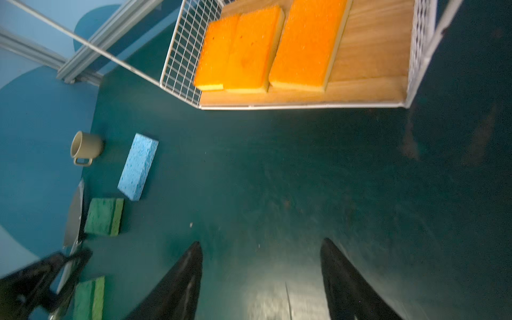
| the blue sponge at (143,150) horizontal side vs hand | left |
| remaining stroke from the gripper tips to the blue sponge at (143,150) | 27.8 cm |
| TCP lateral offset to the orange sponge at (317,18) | right: 7.2 cm |
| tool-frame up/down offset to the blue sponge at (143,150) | down: 8.3 cm |
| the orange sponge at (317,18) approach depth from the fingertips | 20.2 cm |
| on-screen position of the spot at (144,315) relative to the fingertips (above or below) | below |
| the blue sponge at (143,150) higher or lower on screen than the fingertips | higher |
